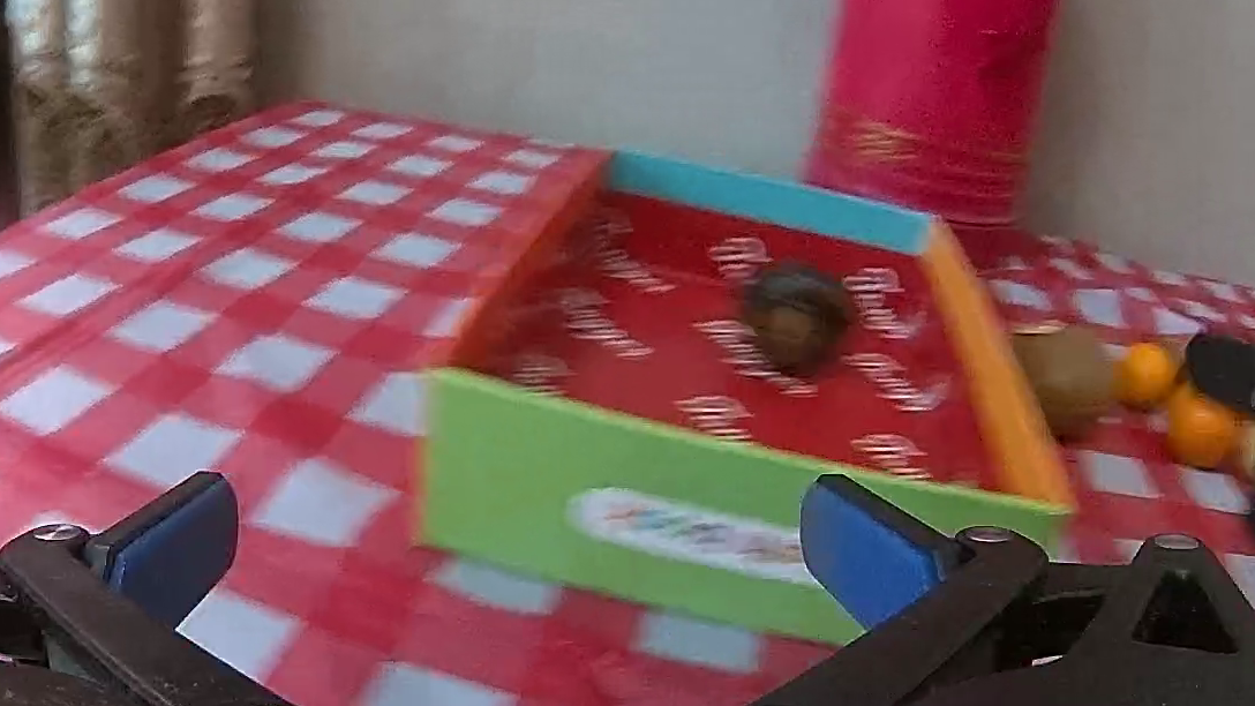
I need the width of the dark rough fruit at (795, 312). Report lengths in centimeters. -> 4.4 cm, roughly.
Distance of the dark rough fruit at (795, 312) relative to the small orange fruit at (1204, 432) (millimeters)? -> roughly 200 mm
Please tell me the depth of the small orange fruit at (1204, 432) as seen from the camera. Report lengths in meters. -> It's 0.281 m away.
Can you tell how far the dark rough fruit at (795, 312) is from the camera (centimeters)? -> Maybe 33.4 cm.
